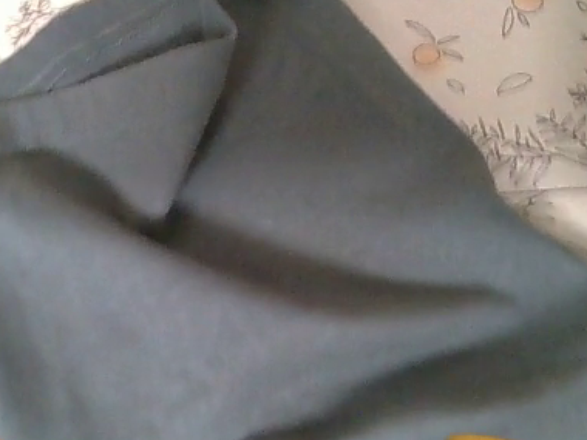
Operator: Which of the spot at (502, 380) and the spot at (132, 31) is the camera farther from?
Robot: the spot at (132, 31)
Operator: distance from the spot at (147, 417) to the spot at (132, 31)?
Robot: 13.6 cm
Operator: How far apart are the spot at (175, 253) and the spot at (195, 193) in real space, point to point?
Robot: 2.3 cm
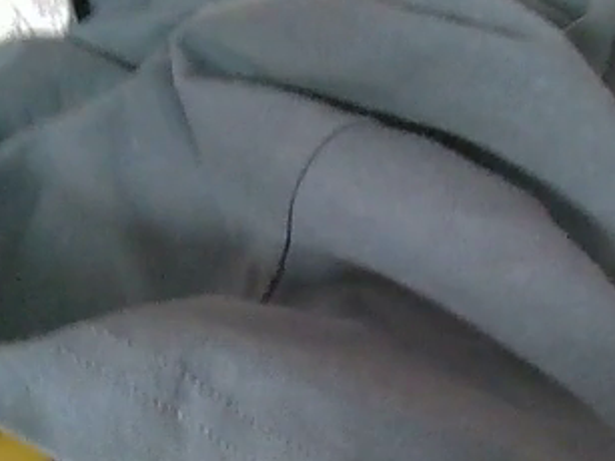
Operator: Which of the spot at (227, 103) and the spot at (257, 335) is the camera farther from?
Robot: the spot at (227, 103)
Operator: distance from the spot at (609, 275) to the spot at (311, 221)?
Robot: 7.6 cm
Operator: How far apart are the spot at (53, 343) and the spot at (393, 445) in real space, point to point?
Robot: 6.1 cm
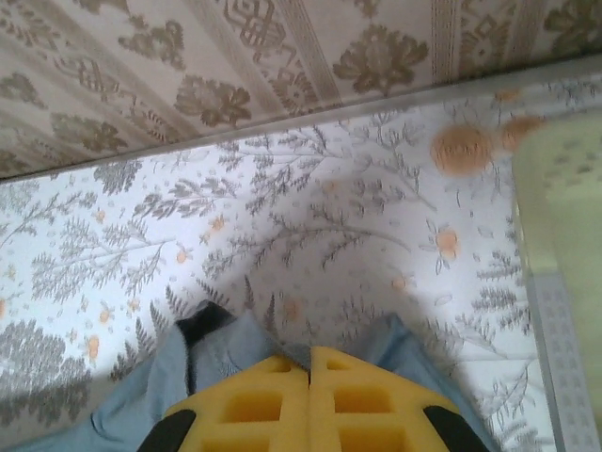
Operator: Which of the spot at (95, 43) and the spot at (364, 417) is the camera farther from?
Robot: the spot at (95, 43)
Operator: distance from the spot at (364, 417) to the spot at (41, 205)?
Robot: 43.3 cm
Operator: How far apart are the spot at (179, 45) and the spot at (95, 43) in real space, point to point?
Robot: 5.7 cm
